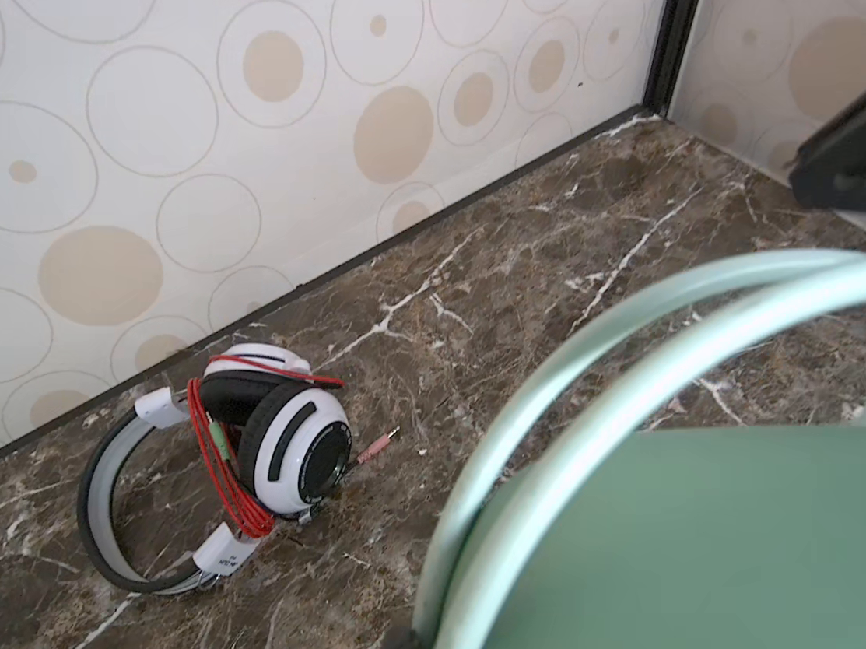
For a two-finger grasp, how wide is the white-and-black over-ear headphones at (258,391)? 15.9 cm
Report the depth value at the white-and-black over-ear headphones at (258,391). 42.2 cm
